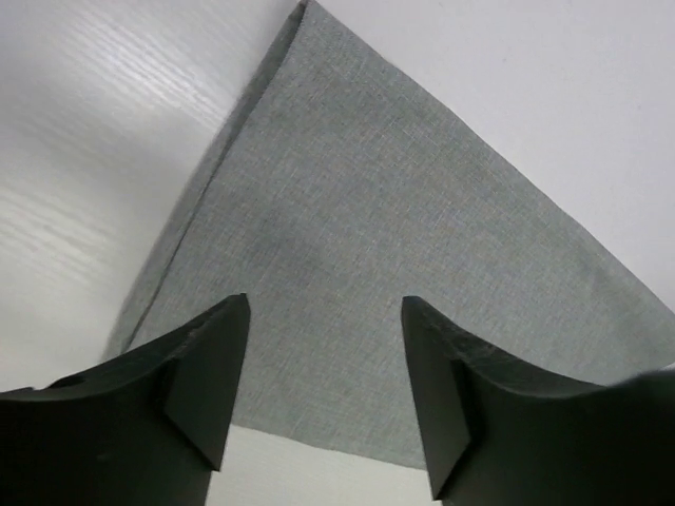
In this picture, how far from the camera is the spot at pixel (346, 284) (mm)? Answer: Approx. 273mm
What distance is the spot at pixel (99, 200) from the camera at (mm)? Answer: Approx. 208mm
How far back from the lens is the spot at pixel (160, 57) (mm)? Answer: Approx. 200mm
